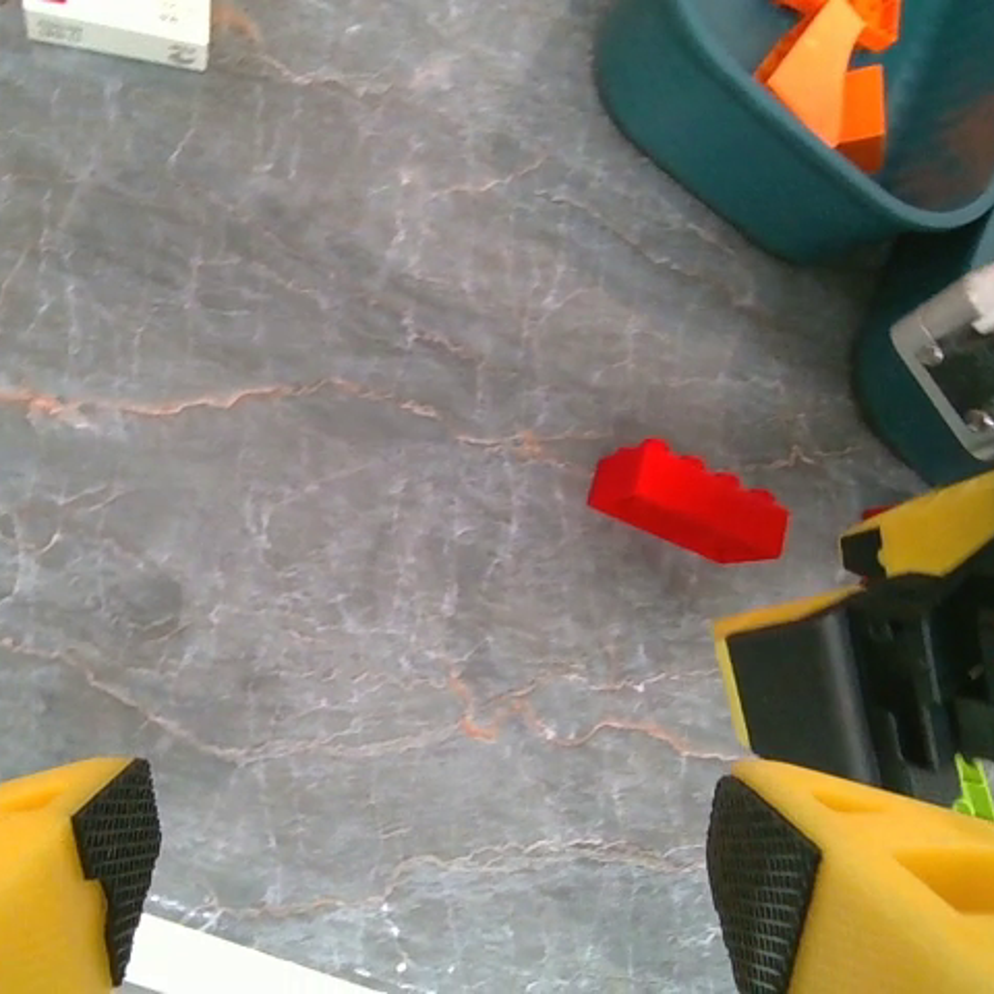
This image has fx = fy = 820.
Left/right offset of the red lego at 651,487 with respect to the end effector?

Right by 2.9 inches

Could you estimate how far the red lego at 651,487 is from the camera?

Roughly 10.8 inches

